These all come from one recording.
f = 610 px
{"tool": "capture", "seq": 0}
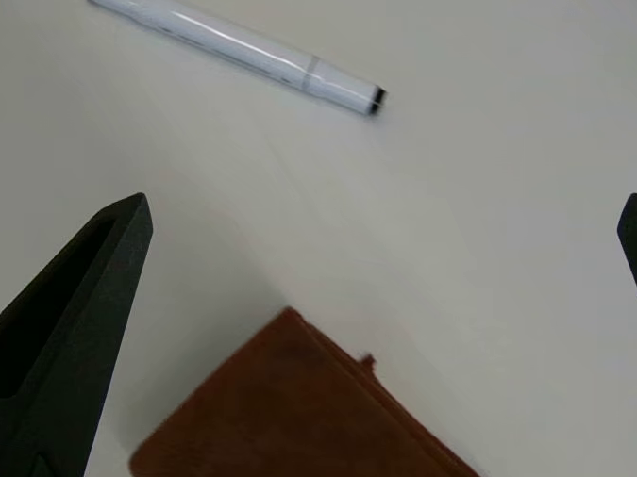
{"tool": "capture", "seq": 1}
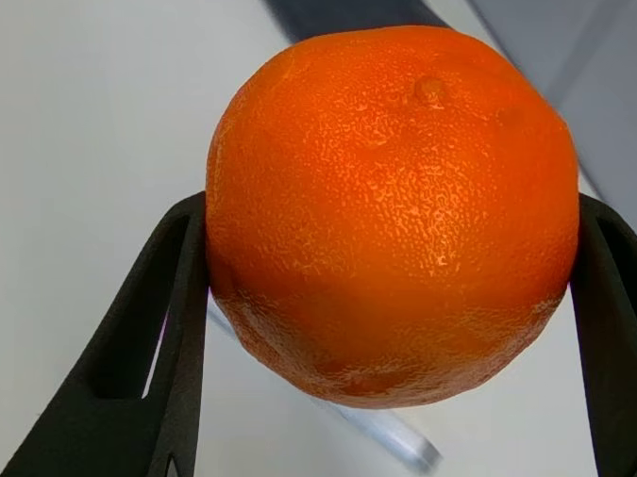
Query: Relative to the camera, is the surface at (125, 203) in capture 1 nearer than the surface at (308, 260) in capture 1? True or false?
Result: False.
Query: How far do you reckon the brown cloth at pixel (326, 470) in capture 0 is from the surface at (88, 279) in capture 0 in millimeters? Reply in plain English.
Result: 181 mm
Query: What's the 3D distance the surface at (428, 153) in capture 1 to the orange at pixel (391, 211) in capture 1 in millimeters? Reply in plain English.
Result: Estimated: 11 mm.
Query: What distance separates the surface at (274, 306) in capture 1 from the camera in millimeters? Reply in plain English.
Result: 104 mm.
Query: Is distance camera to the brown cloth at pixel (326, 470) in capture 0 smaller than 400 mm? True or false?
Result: True.
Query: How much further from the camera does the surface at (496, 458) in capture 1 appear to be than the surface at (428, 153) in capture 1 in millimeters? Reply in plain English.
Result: The gap is 198 mm.
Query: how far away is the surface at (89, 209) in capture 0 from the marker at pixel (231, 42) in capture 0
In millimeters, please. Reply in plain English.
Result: It's about 107 mm.
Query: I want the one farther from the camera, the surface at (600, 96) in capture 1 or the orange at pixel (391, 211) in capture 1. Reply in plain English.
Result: That would be the surface at (600, 96) in capture 1.
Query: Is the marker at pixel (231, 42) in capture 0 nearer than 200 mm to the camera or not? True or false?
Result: False.
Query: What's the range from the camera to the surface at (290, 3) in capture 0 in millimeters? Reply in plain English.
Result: Its depth is about 316 mm.
